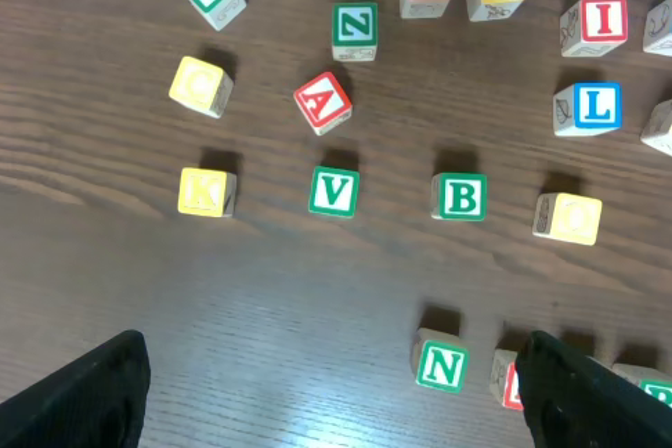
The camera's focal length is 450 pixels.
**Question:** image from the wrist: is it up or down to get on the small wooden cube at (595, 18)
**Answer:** Direction: up.

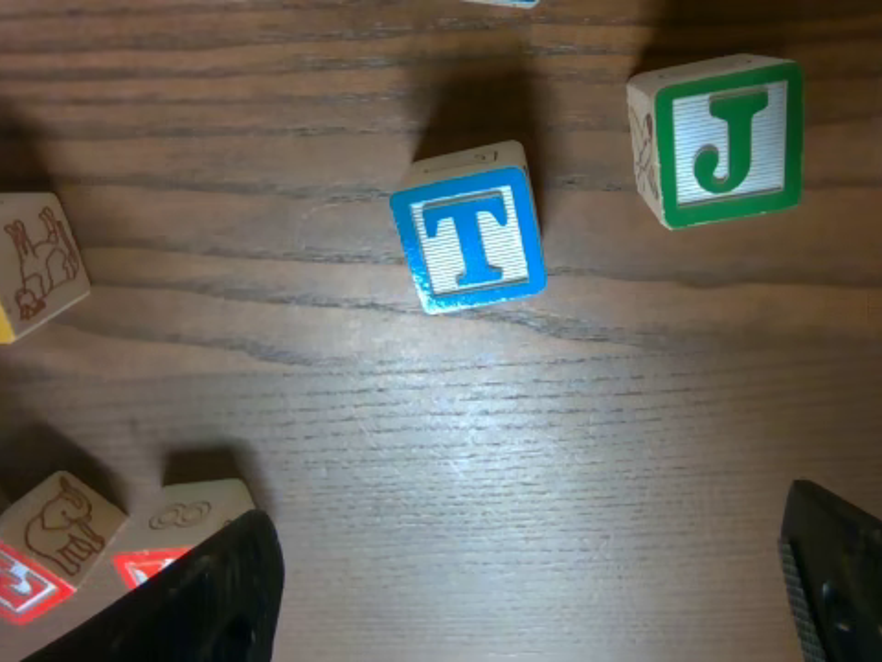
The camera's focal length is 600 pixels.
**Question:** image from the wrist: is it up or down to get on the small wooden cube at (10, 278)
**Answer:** Direction: up.

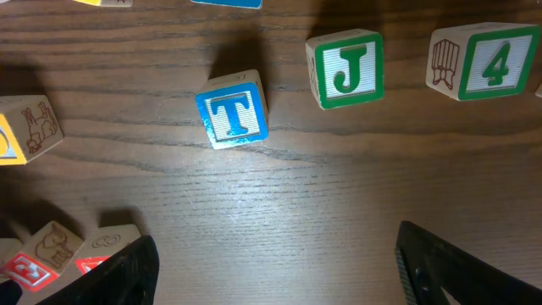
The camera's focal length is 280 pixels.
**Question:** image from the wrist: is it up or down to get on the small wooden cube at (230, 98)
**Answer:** Direction: up.

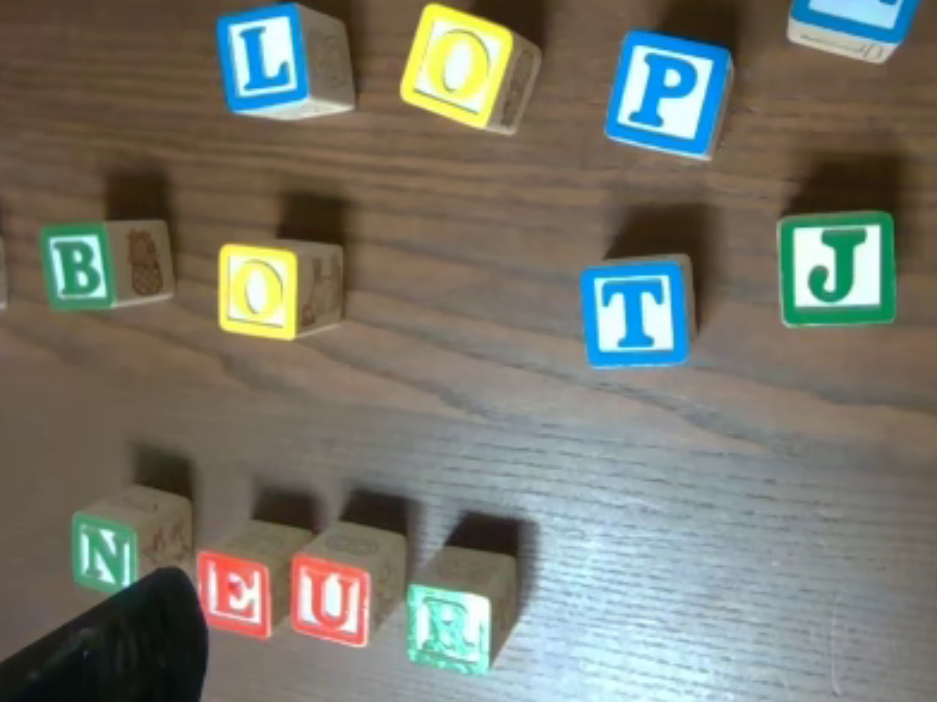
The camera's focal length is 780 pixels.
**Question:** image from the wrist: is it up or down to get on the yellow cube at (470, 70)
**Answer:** Direction: up.

